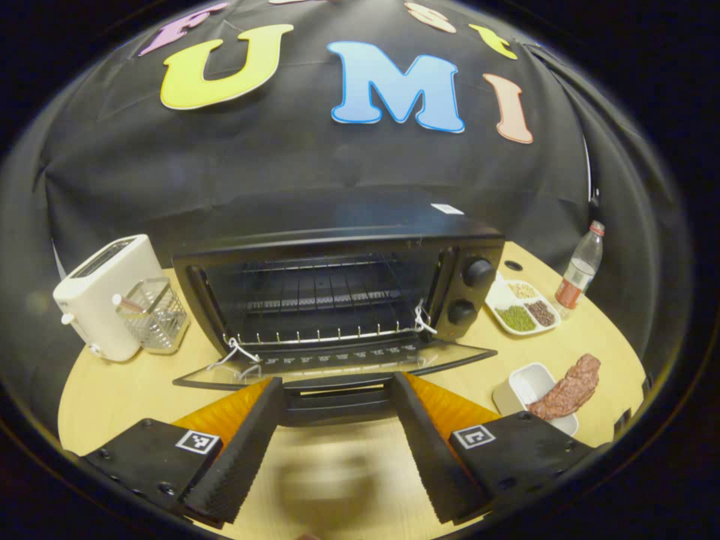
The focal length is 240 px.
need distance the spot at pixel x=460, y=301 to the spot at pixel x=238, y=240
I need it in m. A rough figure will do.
about 0.26 metres

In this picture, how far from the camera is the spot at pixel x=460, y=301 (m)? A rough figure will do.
about 0.28 metres

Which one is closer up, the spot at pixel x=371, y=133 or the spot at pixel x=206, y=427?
the spot at pixel x=206, y=427

